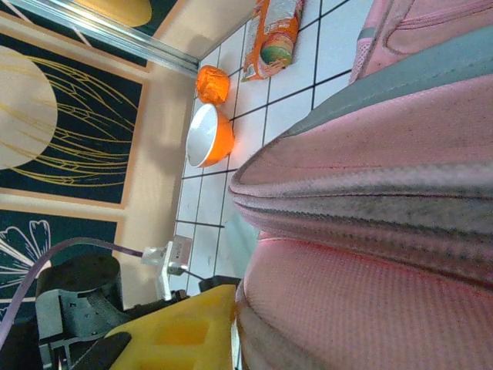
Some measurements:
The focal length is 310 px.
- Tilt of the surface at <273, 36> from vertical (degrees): 80°
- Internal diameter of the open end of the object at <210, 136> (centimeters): 11 centimeters
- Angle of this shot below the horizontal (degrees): 34°
